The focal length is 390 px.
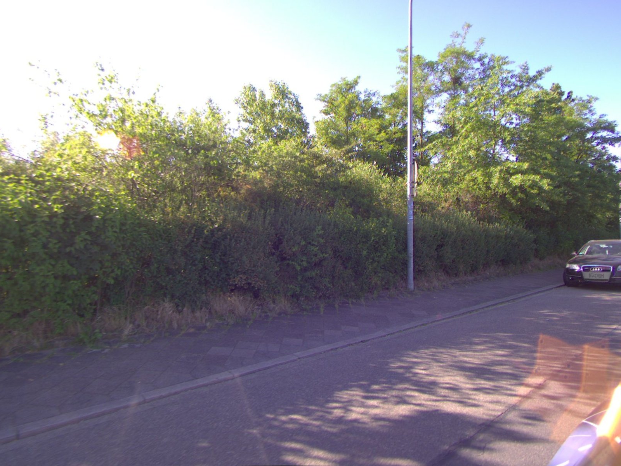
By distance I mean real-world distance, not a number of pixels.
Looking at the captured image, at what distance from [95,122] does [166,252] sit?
2.08 meters

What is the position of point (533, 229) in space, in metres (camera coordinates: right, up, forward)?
(10.92, 0.17, 19.65)

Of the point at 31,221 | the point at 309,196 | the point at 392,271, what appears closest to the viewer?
the point at 31,221

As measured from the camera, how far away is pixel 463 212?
14.3 metres

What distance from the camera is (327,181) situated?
9278mm

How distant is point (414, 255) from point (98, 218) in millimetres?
7697

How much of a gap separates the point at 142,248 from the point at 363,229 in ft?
16.4

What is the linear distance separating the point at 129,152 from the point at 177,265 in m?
2.06

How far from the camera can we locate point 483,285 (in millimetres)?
11452

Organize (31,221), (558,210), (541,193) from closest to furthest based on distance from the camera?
(31,221), (541,193), (558,210)

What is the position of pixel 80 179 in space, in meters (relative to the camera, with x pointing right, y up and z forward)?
(-4.04, 0.91, 6.50)

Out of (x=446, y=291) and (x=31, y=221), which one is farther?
(x=446, y=291)

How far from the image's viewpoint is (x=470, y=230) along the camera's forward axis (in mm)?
12815

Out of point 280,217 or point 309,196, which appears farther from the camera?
point 309,196

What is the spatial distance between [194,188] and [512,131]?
54.1ft

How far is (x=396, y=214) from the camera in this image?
36.9ft

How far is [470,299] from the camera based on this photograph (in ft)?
30.4

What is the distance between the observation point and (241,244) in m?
6.74

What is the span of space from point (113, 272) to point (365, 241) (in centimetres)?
559

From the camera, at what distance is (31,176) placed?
5471mm

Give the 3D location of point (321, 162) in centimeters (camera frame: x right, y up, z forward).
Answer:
(23, 155, 883)

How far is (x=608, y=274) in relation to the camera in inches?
459

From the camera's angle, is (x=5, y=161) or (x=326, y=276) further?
(x=326, y=276)
